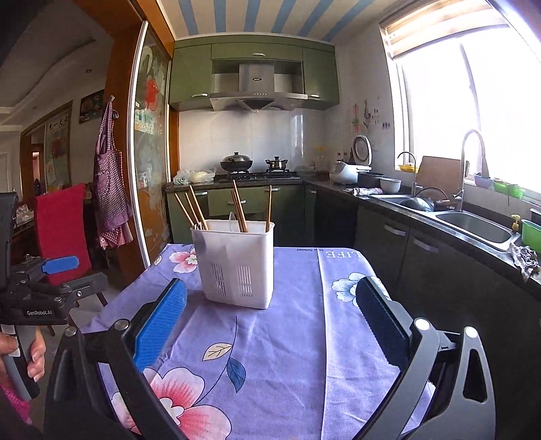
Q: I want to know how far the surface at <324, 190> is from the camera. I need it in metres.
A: The camera is 1.45 m from the surface at <324, 190>.
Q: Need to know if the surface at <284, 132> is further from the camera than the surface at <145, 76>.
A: yep
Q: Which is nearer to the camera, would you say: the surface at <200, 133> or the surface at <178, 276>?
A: That would be the surface at <178, 276>.
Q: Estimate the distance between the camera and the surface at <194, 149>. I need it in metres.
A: It's roughly 2.11 m from the lens.
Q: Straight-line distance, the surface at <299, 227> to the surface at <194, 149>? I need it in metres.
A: Approximately 1.42 m.
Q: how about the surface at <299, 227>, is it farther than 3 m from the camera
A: nope
